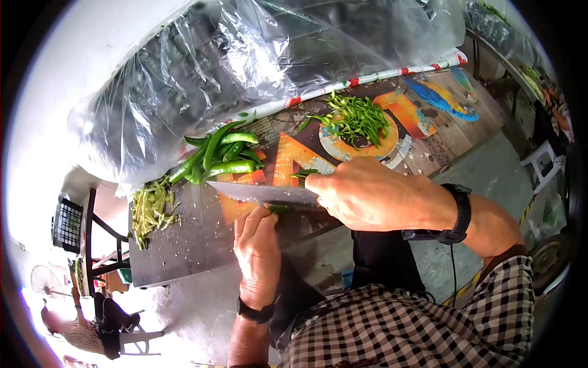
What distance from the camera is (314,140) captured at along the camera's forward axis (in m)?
0.341

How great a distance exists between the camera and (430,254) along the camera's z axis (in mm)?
791

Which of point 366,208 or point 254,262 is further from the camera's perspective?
point 254,262

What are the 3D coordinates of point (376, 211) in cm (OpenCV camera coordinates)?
(7.3, 1.9, 15.3)

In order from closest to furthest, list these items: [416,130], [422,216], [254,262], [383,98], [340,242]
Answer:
[422,216] → [254,262] → [416,130] → [383,98] → [340,242]

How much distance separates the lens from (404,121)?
30.7 cm

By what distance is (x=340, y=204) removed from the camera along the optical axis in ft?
0.565

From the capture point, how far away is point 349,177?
0.552 ft

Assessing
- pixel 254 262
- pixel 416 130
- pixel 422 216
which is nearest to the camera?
pixel 422 216

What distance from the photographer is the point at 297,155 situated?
33.8 centimetres

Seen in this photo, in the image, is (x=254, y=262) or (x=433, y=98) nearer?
(x=254, y=262)

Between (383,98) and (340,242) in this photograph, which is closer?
(383,98)

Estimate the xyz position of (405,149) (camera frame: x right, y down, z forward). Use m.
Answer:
(0.201, -0.072, 0.289)

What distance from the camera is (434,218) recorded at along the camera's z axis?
13.0 cm

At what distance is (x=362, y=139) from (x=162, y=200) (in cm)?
47.0

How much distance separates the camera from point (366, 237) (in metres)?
0.485

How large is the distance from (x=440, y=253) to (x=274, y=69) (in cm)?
111.0

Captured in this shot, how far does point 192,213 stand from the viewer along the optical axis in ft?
1.154

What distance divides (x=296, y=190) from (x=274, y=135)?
0.186 meters

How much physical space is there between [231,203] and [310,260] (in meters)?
0.794

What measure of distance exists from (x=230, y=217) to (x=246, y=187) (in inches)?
4.76

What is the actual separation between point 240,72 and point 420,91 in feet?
1.333

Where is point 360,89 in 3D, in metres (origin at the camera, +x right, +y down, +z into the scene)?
(0.151, -0.227, 0.361)
